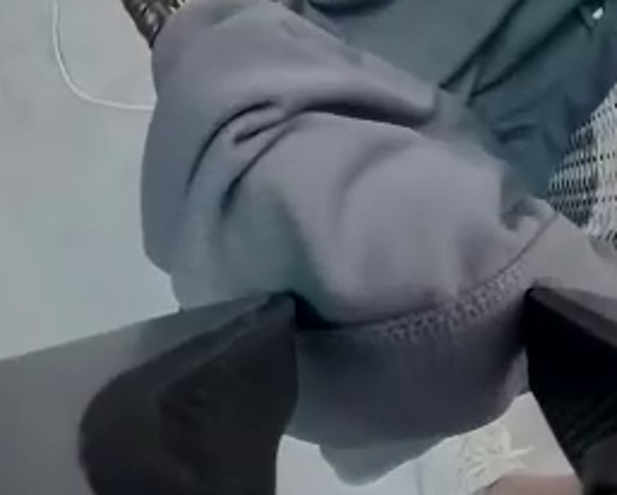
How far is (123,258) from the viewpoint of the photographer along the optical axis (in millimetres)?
520

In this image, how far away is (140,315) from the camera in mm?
511

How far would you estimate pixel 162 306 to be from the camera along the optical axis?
1.679 ft

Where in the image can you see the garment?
[433, 37]

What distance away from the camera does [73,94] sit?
54.7 centimetres

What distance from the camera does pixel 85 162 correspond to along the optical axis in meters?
0.54

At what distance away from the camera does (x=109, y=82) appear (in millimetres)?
548

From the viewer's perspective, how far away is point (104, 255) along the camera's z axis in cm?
52.1
